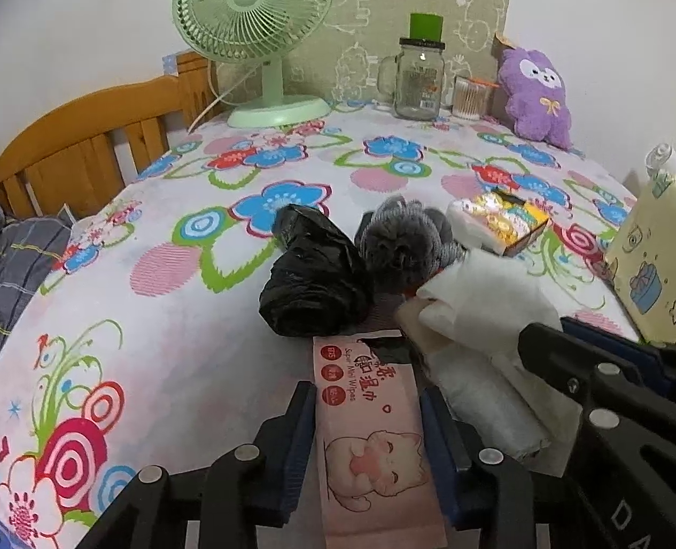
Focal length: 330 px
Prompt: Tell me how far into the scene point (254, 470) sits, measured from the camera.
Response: 6.7 cm.

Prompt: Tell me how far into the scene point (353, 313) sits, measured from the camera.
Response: 14.7 cm.

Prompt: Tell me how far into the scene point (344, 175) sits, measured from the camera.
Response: 30.5 cm.

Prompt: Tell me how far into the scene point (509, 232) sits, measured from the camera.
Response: 19.2 cm.

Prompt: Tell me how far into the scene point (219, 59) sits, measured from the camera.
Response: 36.8 cm.

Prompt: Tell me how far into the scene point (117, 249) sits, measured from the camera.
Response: 23.2 cm.

